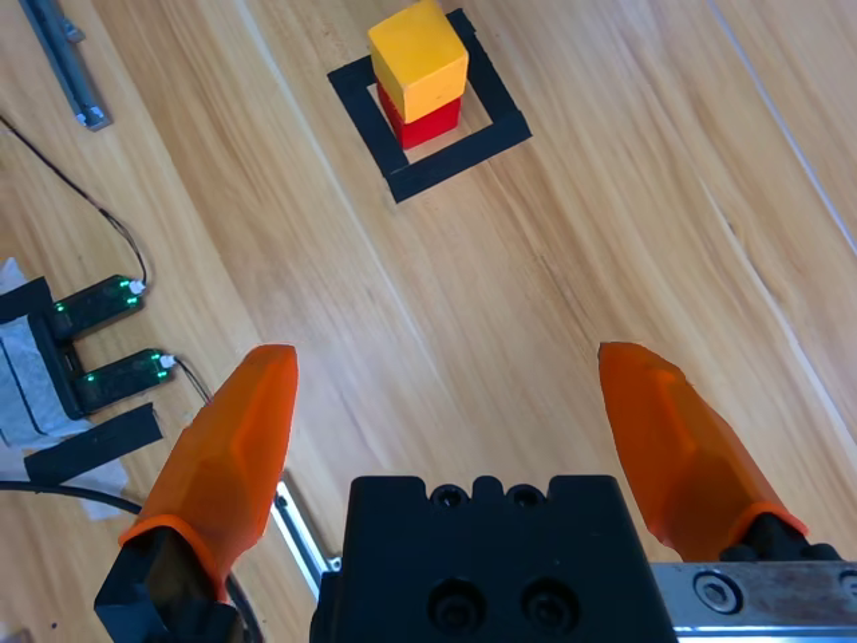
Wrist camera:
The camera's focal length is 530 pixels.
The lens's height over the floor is 34.0cm.
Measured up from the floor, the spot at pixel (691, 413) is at 23.0cm.
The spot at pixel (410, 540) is 26.5cm above the floor.
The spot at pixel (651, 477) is 22.1cm above the floor.
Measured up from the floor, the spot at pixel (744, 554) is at 25.3cm.
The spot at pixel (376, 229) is 0.0cm above the floor.
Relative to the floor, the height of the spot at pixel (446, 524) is 26.3cm.
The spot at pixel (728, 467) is 24.2cm above the floor.
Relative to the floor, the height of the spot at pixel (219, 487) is 24.1cm.
